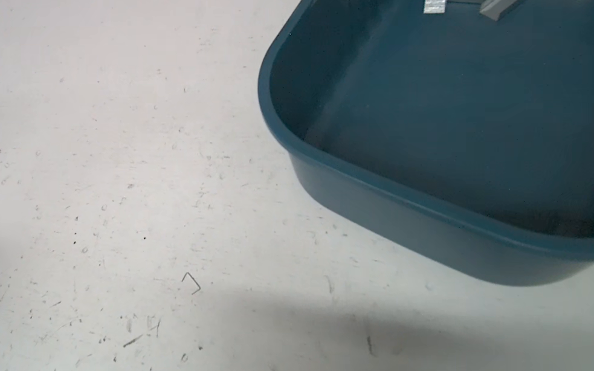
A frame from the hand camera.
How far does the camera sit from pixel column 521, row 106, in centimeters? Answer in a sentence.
Pixel column 521, row 106 is at a depth of 24.7 centimeters.
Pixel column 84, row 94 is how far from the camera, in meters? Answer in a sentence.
Along the camera's viewing axis, pixel column 84, row 94 is 0.301 meters out.
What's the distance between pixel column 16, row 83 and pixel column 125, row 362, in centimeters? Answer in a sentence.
The 3D distance between pixel column 16, row 83 and pixel column 125, row 362 comes to 26.2 centimeters.
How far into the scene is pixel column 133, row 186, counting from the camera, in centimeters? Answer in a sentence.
The estimated depth of pixel column 133, row 186 from the camera is 25.2 centimeters.
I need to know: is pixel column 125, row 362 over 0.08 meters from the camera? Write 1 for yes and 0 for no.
1
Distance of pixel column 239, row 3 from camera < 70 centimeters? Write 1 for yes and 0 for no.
1
